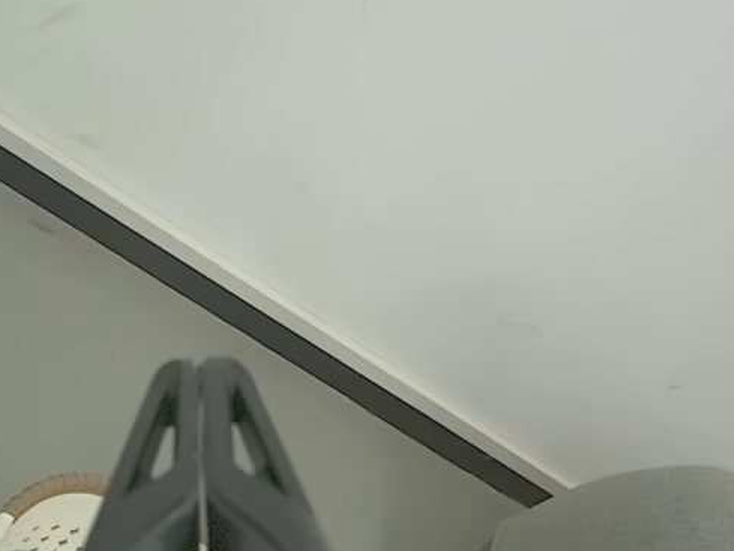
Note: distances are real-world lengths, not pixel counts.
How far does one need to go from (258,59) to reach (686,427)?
67.7cm

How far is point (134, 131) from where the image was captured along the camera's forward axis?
0.711 m

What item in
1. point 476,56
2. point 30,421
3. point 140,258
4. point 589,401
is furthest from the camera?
point 589,401

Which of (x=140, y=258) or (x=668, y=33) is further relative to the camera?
(x=140, y=258)

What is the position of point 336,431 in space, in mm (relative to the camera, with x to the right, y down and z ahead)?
(-36, 186, 882)

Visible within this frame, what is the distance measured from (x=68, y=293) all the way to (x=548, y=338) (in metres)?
0.532

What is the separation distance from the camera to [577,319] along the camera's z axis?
2.852 feet

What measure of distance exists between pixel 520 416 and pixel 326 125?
46.0cm

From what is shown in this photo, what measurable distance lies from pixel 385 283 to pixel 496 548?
0.963 feet

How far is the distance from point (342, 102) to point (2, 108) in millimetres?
338

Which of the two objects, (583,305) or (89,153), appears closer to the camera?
(89,153)

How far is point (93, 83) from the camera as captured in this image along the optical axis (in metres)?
0.677

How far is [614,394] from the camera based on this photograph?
0.940 metres

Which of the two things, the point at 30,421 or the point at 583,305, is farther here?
the point at 583,305

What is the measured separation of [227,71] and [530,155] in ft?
0.963

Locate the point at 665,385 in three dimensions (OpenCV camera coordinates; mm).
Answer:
(333, 128, 931)

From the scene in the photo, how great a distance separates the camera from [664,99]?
717mm

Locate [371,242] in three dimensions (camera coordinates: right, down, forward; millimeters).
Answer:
(2, -35, 800)

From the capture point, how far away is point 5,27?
0.640 m

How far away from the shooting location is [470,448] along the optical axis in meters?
0.992

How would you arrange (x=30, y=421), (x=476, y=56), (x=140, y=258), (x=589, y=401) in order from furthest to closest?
(x=589, y=401)
(x=140, y=258)
(x=476, y=56)
(x=30, y=421)

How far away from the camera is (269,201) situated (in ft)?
2.511

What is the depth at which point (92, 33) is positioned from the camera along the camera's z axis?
25.57 inches
